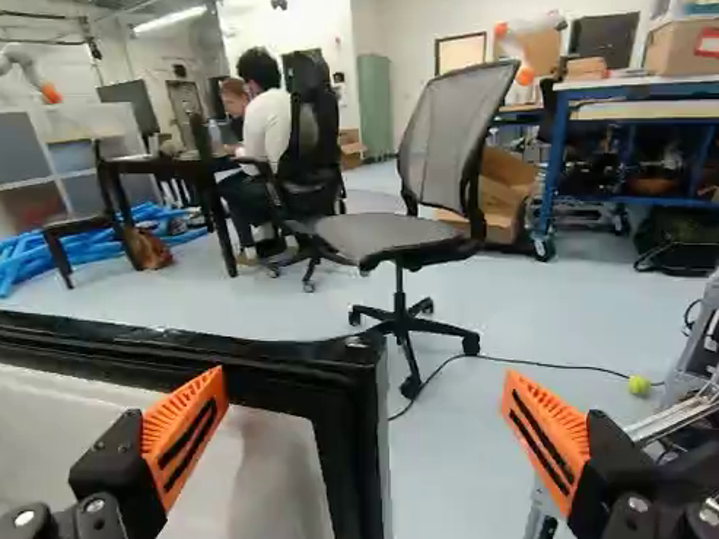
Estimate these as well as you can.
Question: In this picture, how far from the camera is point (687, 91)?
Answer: The depth is 1.68 m.

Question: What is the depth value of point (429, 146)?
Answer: Looks like 1.36 m.

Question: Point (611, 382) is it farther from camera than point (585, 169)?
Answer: No.

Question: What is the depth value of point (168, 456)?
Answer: It's 0.12 m away.

